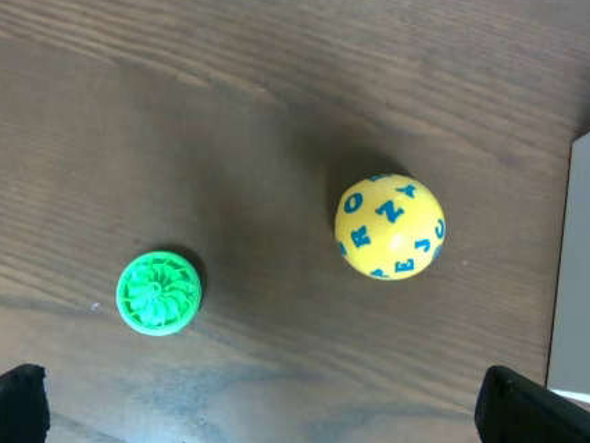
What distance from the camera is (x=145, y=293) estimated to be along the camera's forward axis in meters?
0.266

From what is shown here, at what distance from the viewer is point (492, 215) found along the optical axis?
0.337m

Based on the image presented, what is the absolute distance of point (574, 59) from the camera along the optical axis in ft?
1.255

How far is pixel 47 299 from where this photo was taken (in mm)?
282

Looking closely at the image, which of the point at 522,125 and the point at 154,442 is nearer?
the point at 154,442

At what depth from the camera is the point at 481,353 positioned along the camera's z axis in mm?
309

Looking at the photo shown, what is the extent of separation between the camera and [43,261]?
289mm

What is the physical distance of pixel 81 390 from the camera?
270mm

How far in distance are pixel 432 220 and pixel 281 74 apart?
0.165 meters

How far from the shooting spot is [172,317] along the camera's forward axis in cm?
26.6

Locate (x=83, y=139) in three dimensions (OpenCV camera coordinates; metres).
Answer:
(-0.153, -0.059, 0.315)

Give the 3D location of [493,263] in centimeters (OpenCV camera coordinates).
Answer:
(13.8, 2.9, 32.7)

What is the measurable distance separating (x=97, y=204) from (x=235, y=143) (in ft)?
0.349

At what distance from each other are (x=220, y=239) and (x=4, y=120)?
0.182 meters

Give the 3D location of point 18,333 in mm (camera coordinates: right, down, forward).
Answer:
(-179, 73, 275)

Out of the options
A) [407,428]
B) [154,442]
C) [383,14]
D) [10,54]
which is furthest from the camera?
[383,14]

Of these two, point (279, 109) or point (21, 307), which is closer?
point (21, 307)

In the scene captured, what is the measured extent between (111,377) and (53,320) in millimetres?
54

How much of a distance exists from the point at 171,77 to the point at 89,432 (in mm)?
253

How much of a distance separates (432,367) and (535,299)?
89mm

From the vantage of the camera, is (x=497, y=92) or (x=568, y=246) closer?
(x=568, y=246)

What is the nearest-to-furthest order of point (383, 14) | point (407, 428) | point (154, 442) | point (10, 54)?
point (154, 442) < point (407, 428) < point (10, 54) < point (383, 14)

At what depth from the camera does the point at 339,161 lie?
1.096ft
